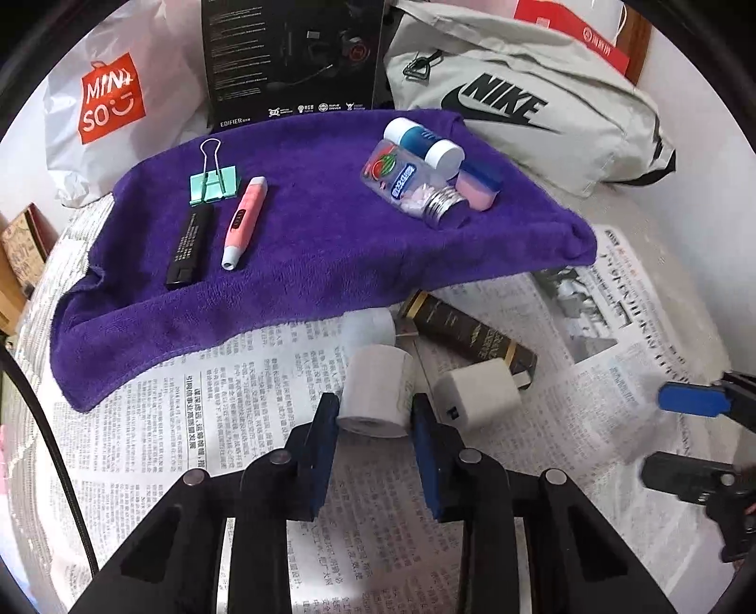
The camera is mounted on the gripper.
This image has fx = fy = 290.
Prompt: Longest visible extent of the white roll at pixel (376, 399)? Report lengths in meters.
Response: 0.037 m

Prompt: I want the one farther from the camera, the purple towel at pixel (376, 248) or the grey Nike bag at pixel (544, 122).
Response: the grey Nike bag

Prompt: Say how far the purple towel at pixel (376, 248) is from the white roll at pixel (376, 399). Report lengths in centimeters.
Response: 6.7 cm

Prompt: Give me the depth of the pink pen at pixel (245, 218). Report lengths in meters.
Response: 0.160 m

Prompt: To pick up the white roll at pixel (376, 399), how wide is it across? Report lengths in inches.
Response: 1.0 in

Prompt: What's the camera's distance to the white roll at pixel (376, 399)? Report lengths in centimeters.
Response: 10.2 cm

